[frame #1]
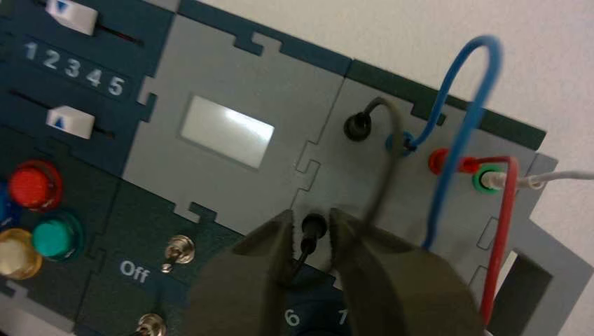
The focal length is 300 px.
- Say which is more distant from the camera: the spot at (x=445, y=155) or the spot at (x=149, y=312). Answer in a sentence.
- That's the spot at (x=149, y=312).
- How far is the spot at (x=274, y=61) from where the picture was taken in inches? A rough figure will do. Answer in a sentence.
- The depth is 6 inches.
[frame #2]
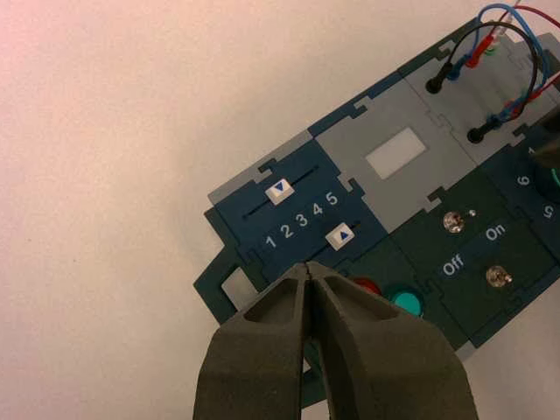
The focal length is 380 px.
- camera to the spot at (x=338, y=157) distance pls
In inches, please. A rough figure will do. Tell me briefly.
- About 12 inches.
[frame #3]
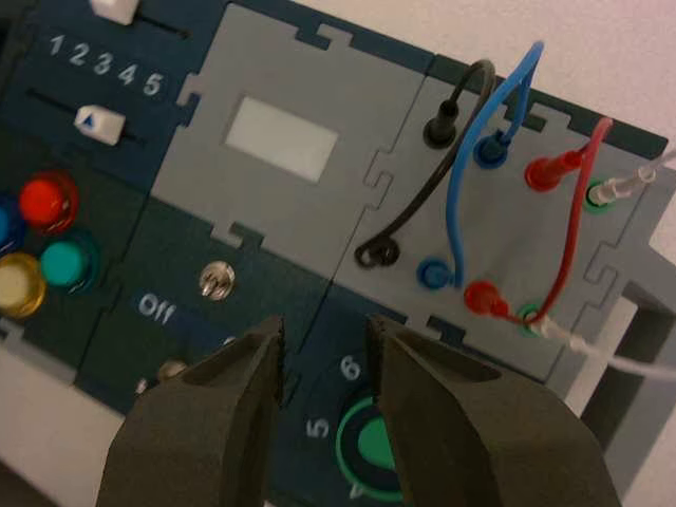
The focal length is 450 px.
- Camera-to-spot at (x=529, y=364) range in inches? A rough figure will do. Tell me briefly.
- 8 inches or so.
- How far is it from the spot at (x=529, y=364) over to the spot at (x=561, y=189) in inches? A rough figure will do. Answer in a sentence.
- It comes to 3 inches.
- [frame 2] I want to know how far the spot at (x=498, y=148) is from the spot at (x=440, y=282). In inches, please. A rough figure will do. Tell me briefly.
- About 5 inches, straight-line.
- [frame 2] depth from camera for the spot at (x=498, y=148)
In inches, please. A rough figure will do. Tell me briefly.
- Looks like 13 inches.
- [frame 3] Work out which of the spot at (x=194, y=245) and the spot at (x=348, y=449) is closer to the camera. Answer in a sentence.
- The spot at (x=348, y=449) is closer.
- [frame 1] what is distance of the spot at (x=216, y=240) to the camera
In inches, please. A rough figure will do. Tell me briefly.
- Depth: 7 inches.
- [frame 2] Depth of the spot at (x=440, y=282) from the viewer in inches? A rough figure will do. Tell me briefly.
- Approximately 12 inches.
